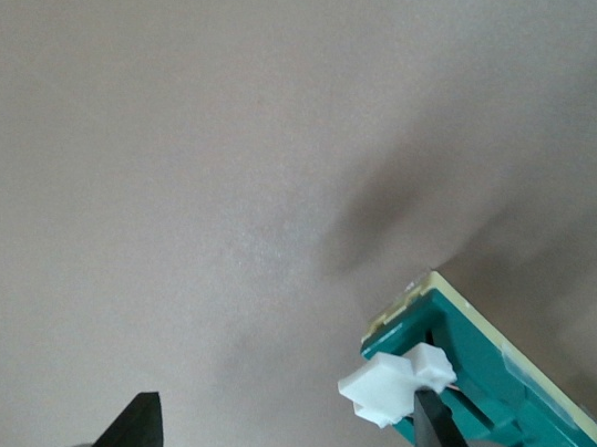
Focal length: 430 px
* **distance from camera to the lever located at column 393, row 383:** 0.148 metres.
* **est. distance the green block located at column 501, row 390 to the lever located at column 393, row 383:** 0.042 metres.
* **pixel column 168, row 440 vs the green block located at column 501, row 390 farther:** Pixel column 168, row 440.
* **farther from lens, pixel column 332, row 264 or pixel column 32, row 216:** Pixel column 32, row 216.
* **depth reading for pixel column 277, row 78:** 0.180 metres.
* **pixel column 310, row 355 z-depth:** 0.219 metres.
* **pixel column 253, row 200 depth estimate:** 0.202 metres.
